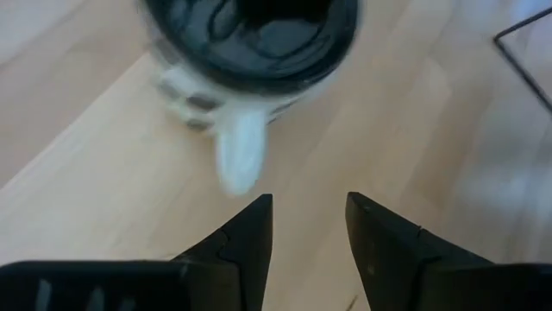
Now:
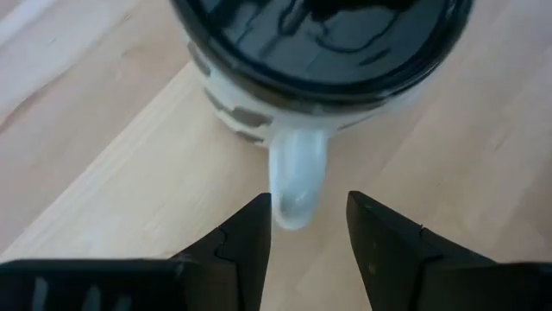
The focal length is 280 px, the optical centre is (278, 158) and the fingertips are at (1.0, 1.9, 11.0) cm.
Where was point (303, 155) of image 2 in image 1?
[247, 135]
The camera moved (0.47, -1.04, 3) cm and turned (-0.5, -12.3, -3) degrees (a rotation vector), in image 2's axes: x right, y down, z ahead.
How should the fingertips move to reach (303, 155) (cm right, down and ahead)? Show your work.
Match in image 1: (247, 135)
Lens distortion: small
Without the rotation = (247, 135) rotated by (0.5, 12.3, 3) degrees = (309, 133)
Parallax in y = 133 − 155 = -22 px
Pixels from centre = 133 − 158 = -25 px
Depth = (focal length × move down − pixels from centre × move ahead) ÷ parallax = (280 × (-1.04) − (-25) × 3) ÷ (-22) = (-291.2 − (-75)) ÷ (-22) = -216.2 ÷ (-22) = 9.8 cm
Right of the camera = (x − centre x) × depth ÷ focal length = (303 − 278) × 9.8 ÷ 280 = 0.9 cm
Down from the camera = (y − centre y) × depth ÷ focal length = (155 − 158) × 9.8 ÷ 280 = -0.1 cm
Offset = (right, down, depth) − fingertips = (0.9, -0.1, 9.8) − (1.0, 1.9, 11.0) = (-0.1, -2.0, -1.2) cm
Is that point where the fingertips would close? no
